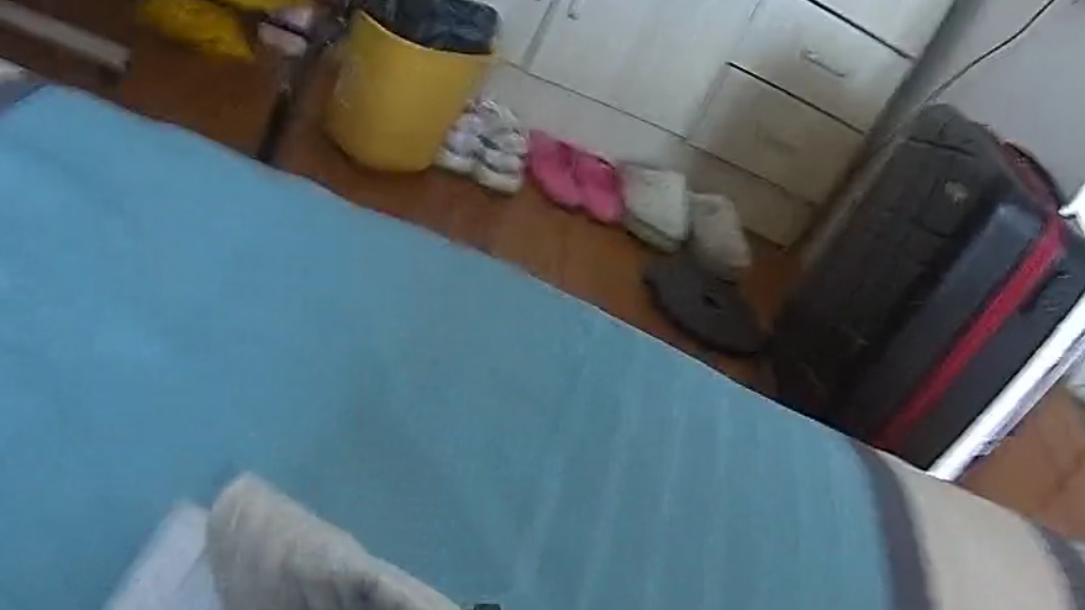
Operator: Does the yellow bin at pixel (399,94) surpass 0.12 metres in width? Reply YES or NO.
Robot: YES
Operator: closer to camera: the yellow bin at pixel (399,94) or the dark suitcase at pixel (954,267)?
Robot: the dark suitcase
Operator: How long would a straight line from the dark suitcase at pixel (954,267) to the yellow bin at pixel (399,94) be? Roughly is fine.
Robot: ~82 centimetres
